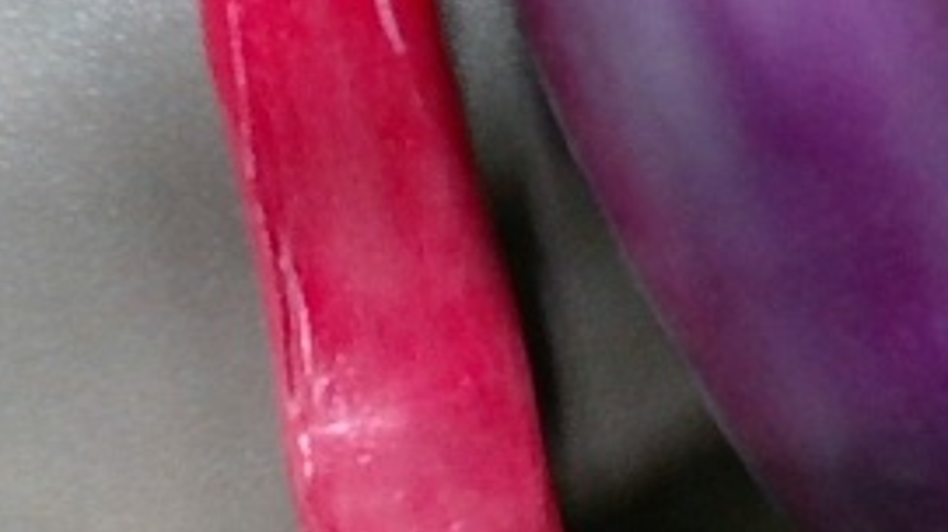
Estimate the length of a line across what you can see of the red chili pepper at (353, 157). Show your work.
Actual size ~ 2.1 cm
Edges: (239, 178), (466, 138)
Apparent size = sqrt((466 - 239)**2 + (178 - 138)**2) = 230 px
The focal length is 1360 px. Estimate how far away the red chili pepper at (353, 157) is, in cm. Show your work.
Depth = focal length * actual size / apparent size = 1360 * 2.1 / 230 = 12.4 cm
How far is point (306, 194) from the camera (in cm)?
12.3
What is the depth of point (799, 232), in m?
0.11
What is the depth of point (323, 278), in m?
0.12
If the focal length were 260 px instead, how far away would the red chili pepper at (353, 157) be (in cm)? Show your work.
Depth = focal length * actual size / apparent size = 260 * 2.1 / 230 = 2.4 cm
